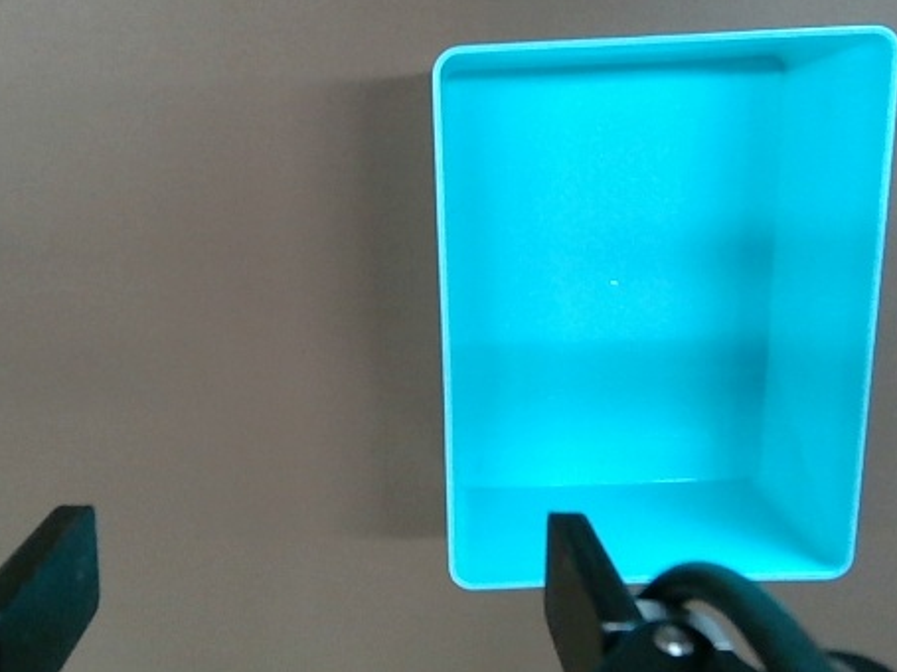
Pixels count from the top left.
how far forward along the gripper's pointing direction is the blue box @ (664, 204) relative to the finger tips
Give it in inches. 13.7 in
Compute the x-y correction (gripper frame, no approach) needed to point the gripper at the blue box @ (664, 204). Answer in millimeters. right by 204 mm; up by 49 mm
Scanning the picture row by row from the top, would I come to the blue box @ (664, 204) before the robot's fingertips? yes
